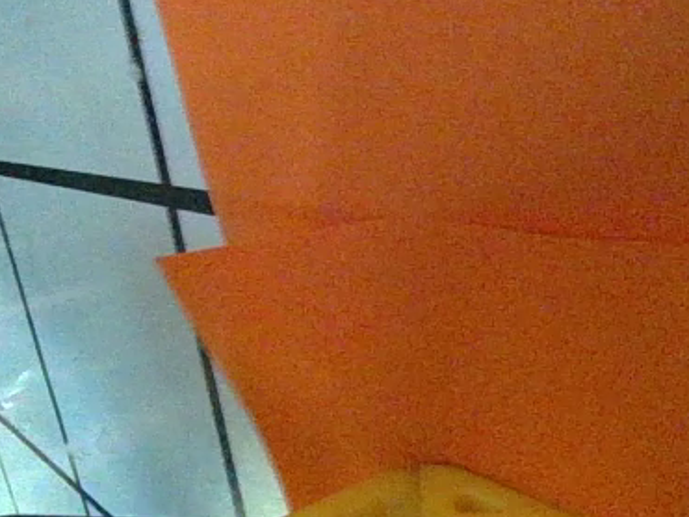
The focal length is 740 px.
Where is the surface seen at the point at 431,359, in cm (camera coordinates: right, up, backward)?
(1.0, -1.2, -8.4)

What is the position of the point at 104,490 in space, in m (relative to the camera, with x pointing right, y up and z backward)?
(-0.066, -0.064, -0.209)

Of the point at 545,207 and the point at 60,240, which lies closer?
the point at 545,207

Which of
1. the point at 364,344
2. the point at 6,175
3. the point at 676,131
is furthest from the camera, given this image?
the point at 6,175

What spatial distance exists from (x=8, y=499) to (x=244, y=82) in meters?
0.293

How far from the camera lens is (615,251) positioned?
63 millimetres

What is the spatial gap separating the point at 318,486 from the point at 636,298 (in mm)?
63

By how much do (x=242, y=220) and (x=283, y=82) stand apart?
0.024 meters

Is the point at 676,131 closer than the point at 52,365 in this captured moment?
Yes

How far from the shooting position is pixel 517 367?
0.075m

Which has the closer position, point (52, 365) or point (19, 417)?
point (52, 365)

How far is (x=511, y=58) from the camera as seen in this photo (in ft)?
0.212

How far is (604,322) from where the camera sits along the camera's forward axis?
0.066m

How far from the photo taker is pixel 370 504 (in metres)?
0.081

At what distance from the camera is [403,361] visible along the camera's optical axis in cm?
8.8

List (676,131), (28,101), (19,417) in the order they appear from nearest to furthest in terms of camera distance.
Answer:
(676,131)
(28,101)
(19,417)

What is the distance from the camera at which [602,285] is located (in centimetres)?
6.5

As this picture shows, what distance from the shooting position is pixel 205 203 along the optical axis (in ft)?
0.380

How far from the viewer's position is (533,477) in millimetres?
79

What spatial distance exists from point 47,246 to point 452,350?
0.129 meters

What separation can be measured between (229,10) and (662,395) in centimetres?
6.9

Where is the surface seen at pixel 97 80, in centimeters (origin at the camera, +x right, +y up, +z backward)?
(-4.3, 3.1, -13.1)

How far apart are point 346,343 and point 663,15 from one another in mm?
55
